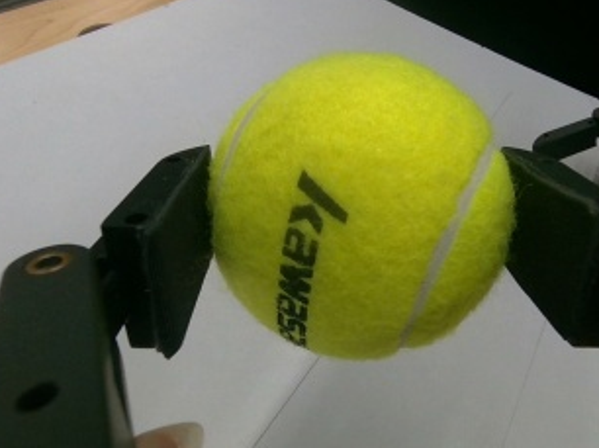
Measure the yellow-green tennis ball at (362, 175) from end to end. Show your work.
True size ≈ 6.4 cm
Opposite edges: (362, 53), (362, 357)
Size in the image = 357 - 53 = 304 px
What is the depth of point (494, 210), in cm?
8.4
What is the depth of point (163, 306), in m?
0.079
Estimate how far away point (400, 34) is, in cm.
42.8
